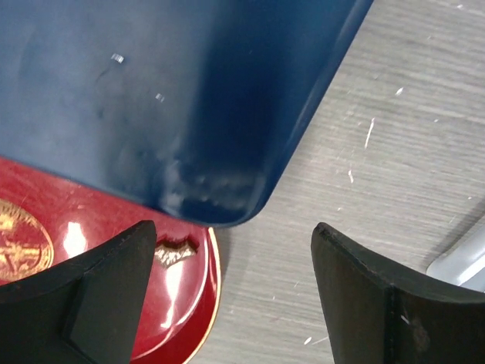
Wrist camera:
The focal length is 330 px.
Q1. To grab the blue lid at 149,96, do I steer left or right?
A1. left

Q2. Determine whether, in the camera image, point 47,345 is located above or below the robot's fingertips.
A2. below

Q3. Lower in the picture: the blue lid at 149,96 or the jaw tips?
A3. the jaw tips

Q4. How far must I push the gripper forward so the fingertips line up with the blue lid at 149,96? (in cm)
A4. 1.3

